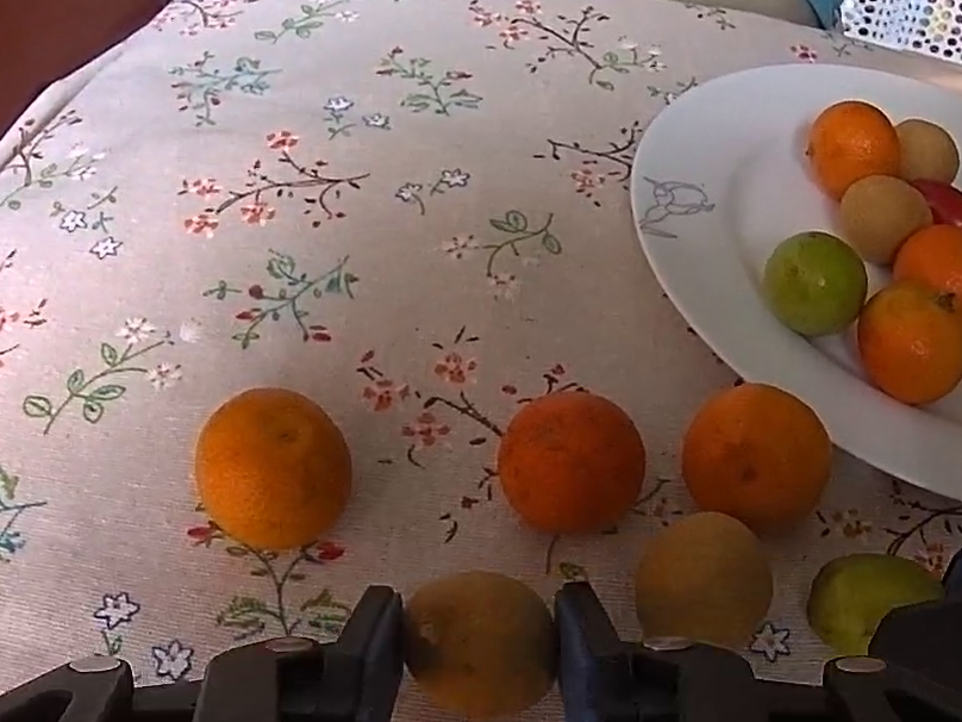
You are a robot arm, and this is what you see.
- Suppose a fan blew on the orange at x=269, y=453 from the side that faces the centre of the picture. Which way would it get pushed, left or right?
- left
- If the camera panned left, would the white plate at x=719, y=190's distance from the centre of the view grow?
- yes
